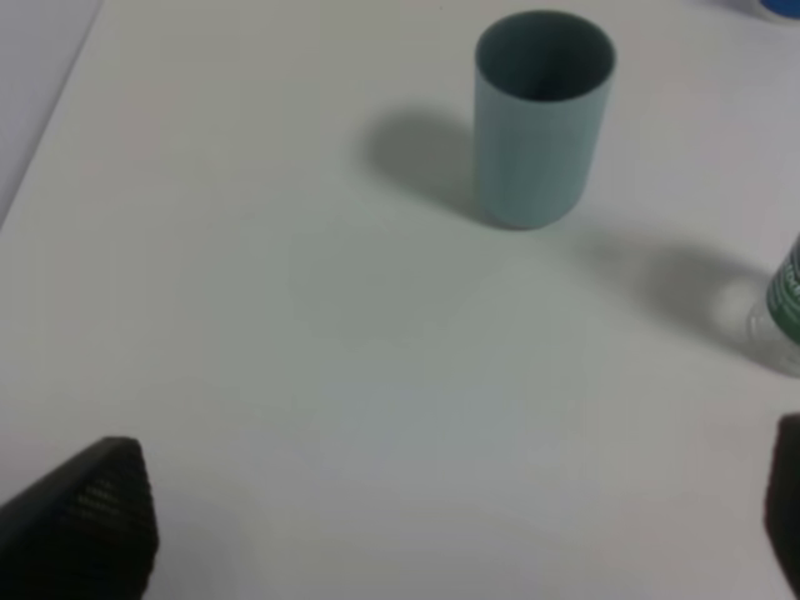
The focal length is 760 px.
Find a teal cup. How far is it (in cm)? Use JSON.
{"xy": [543, 61], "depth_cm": 42.1}
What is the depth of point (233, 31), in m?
0.59
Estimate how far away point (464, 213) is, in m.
0.47
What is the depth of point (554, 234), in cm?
45.6
